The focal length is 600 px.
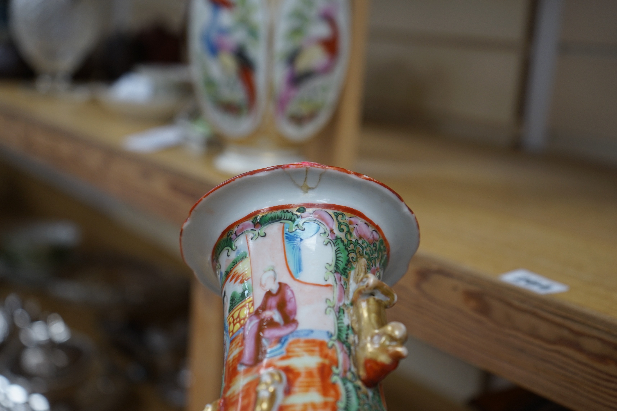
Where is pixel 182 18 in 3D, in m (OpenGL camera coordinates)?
(-0.24, 0.35, -1.12)

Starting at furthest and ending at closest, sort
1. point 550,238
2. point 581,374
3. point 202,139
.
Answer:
1. point 202,139
2. point 550,238
3. point 581,374

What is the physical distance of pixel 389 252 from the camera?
0.37 m

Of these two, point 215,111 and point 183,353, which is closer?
point 215,111

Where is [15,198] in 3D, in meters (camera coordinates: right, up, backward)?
(-0.97, 0.02, -2.00)

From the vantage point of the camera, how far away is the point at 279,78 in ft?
2.25

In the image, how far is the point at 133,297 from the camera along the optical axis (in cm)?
128

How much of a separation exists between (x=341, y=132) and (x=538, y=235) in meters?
0.27

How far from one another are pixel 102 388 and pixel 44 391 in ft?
0.32

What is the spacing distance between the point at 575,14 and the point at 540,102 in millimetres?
159

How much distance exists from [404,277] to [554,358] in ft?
0.48

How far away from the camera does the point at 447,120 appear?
1.26 meters

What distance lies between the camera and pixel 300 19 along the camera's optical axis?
666mm

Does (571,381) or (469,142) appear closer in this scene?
(571,381)

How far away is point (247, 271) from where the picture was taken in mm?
333

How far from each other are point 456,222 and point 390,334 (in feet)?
1.21

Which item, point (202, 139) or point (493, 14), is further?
point (493, 14)

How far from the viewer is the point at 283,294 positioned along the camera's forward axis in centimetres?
32

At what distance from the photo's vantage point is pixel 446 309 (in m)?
0.52

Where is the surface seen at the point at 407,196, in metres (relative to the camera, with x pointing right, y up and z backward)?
(0.12, 0.01, -0.72)

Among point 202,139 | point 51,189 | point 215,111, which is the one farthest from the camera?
point 51,189

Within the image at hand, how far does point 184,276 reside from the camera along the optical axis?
55.7 inches

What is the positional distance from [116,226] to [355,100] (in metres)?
1.19
